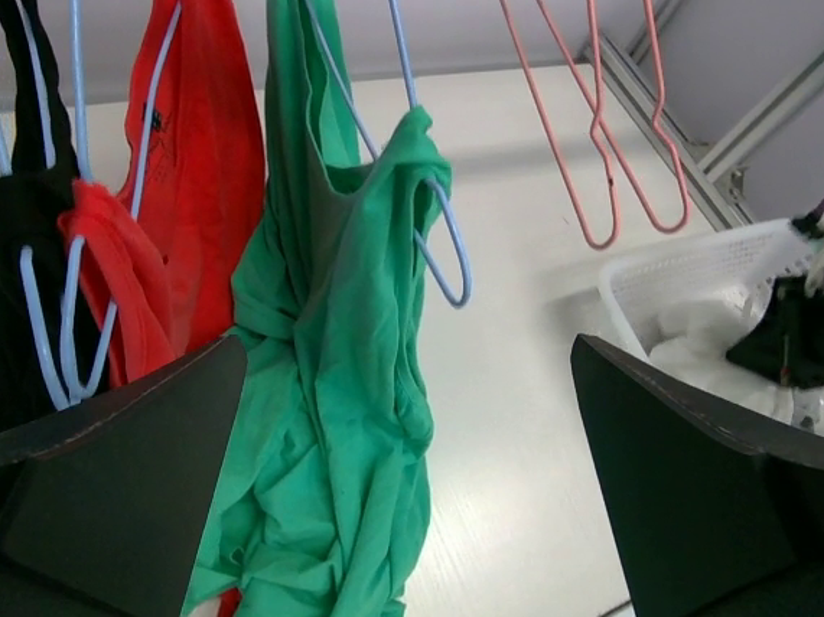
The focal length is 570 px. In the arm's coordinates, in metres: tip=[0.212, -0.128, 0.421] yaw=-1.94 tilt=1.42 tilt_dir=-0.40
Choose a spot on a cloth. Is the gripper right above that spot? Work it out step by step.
Cloth: at (318, 519)
Where the gripper would land: (321, 520)
Error right in the image ≈ -0.002 m
Error up in the image ≈ 0.000 m
Image right, in the arm's axes = (cos(yaw), sin(yaw)) = (cos(-1.94), sin(-1.94)) = (-0.361, -0.933)
Image up, in the arm's axes = (-sin(yaw), cos(yaw)) = (0.933, -0.361)
Move = error right * image right + error up * image up = -0.002 * (-0.361, -0.933) + 0.000 * (0.933, -0.361) = (0.001, 0.002) m
Target = tip + move = (0.212, -0.128) + (0.001, 0.002) = (0.213, -0.126) m
Distance to move = sqrt(0.001^2 + 0.002^2) = 0.002 m
Lined up (within 0.02 m)? 0.002 < 0.02, so yes
